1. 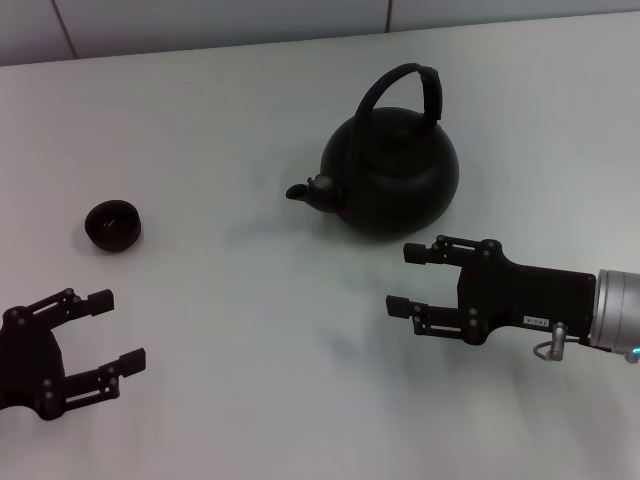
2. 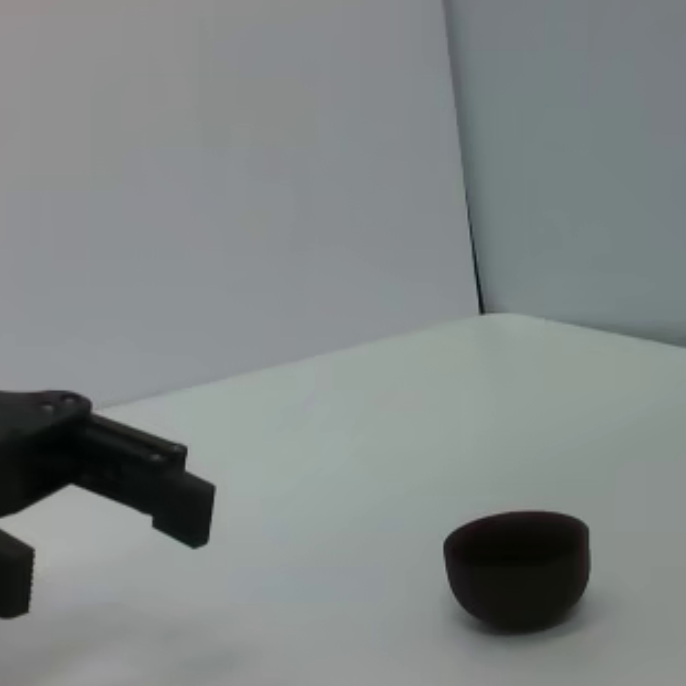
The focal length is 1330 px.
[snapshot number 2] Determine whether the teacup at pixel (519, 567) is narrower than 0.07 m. Yes.
